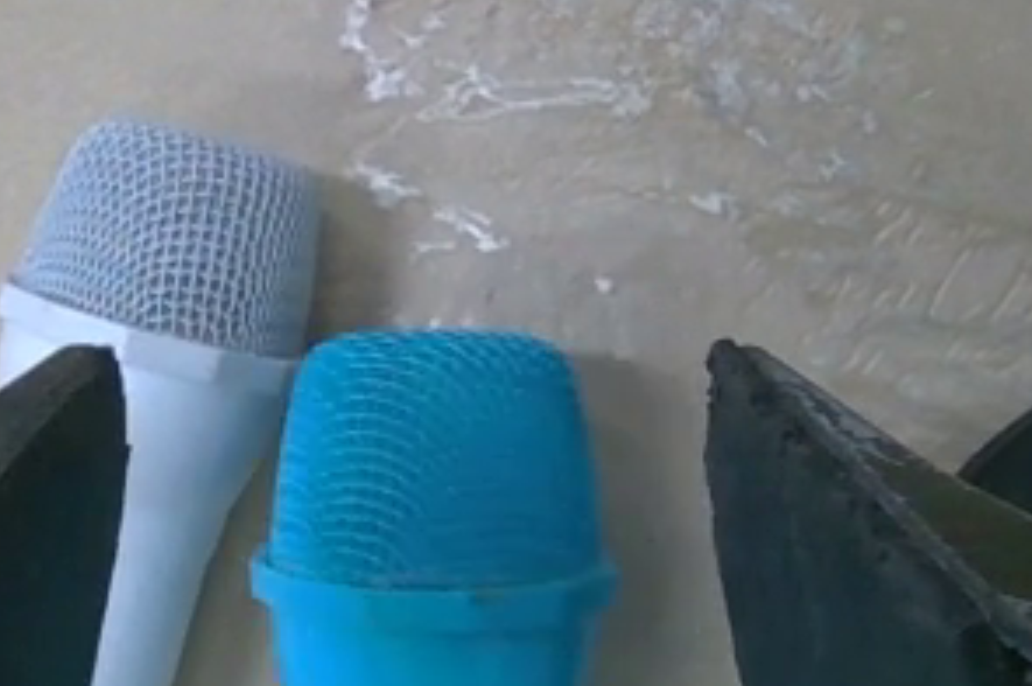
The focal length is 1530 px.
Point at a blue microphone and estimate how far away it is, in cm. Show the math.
Position in the image: (428, 579)
Edge pixels: (281, 675), (582, 675)
Apparent size = 582 - 281 = 301 px
Real size: about 4.1 cm
Depth = focal length * real size / apparent size = 1530 * 4.1 / 301 = 20.8 cm
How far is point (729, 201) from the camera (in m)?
0.245
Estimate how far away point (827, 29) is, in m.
0.245
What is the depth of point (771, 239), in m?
0.242
